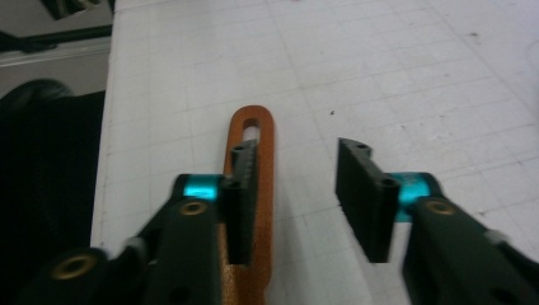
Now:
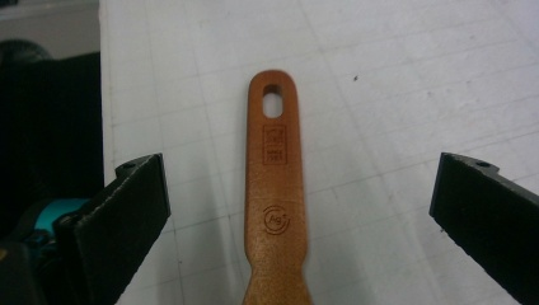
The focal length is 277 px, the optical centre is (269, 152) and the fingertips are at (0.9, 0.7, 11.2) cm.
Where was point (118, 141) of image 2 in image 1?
[111, 168]
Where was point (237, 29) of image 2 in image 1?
[226, 70]
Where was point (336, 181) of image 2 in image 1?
[307, 208]
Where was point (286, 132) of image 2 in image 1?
[260, 162]
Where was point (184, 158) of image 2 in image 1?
[167, 184]
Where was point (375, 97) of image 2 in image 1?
[350, 130]
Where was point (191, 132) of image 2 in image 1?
[176, 161]
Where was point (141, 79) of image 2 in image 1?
[138, 113]
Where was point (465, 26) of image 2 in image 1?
[440, 65]
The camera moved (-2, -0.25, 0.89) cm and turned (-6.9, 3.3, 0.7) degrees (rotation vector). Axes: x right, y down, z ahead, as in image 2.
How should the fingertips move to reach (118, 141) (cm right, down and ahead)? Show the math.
In image 1: (111, 168)
Lens distortion: small
Corrected for the turn = (111, 168) rotated by (6.9, -3.3, -0.7) degrees = (89, 137)
Parallax in x = 89 − 118 = -29 px
Pixels from centre = 89 − 269 = -180 px
Depth = (focal length × move right − pixels from centre × move ahead) ÷ parallax = (277 × (-2) − (-180) × 0.89) ÷ (-29) = (-554 − (-160.2)) ÷ (-29) = -393.8 ÷ (-29) = 13.6 cm
Right of the camera = (x − centre x) × depth ÷ focal length = (118 − 269) × 13.6 ÷ 277 = -7.4 cm
Down from the camera = (y − centre y) × depth ÷ focal length = (141 − 152) × 13.6 ÷ 277 = -0.5 cm
Offset = (right, down, depth) − fingertips = (-7.4, -0.5, 13.6) − (0.9, 0.7, 11.2) = (-8.3, -1.2, 2.4) cm
Between the fingers? no
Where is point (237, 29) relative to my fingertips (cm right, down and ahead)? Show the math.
In image 1: (226, 70)
Lens distortion: small
Corrected for the turn = (226, 70) rotated by (6.9, -3.3, -0.7) degrees = (206, 32)
Parallax in x = 206 − 237 = -31 px
Pixels from centre = 206 − 269 = -63 px
Depth = (focal length × move right − pixels from centre × move ahead) ÷ parallax = (277 × (-2) − (-63) × 0.89) ÷ (-31) = (-554 − (-56.07)) ÷ (-31) = -497.93 ÷ (-31) = 16.1 cm
Right of the camera = (x − centre x) × depth ÷ focal length = (237 − 269) × 16.1 ÷ 277 = -1.9 cm
Down from the camera = (y − centre y) × depth ÷ focal length = (29 − 152) × 16.1 ÷ 277 = -7.1 cm
Offset = (right, down, depth) − fingertips = (-1.9, -7.1, 16.1) − (0.9, 0.7, 11.2) = (-2.8, -7.8, 4.9) cm
Between the fingers? no
